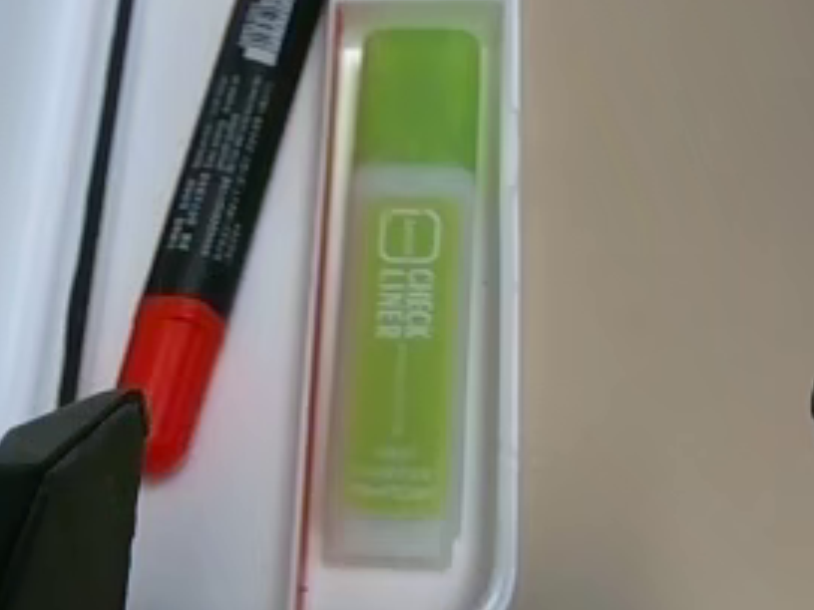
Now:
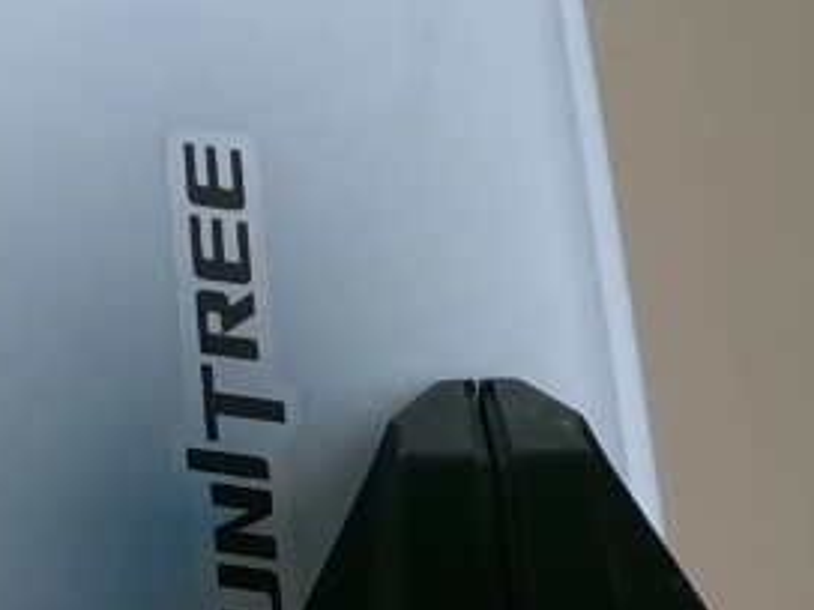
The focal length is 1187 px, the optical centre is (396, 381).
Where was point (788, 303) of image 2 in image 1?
[621, 138]
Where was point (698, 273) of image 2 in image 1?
[570, 118]
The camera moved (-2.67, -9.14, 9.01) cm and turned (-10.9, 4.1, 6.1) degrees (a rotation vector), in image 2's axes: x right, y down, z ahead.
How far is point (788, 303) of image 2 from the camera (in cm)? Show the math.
Match in image 1: (621, 138)
Lens distortion: small
With the camera's turn undone = (621, 138) rotated by (10.9, -4.1, -6.1) degrees = (504, -125)
Disparity in y = -125 - 303 = -428 px
Pixels from centre = -125 - 381 = -506 px
Depth = (focal length * move down - pixels from centre * move ahead) / disparity = (1187 * (-9.14) - (-506) * 9.01) / (-428) = (-10849.18 - (-4559.06)) / (-428) = -6290.12 / (-428) = 14.7 cm
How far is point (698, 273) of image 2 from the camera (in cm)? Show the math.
Match in image 1: (570, 118)
Lens distortion: small
With the camera's turn undone = (570, 118) rotated by (10.9, -4.1, -6.1) degrees = (449, -143)
Disparity in y = -143 - 273 = -416 px
Pixels from centre = -143 - 381 = -524 px
Depth = (focal length * move down - pixels from centre * move ahead) / disparity = (1187 * (-9.14) - (-524) * 9.01) / (-416) = (-10849.18 - (-4721.24)) / (-416) = -6127.94 / (-416) = 14.7 cm
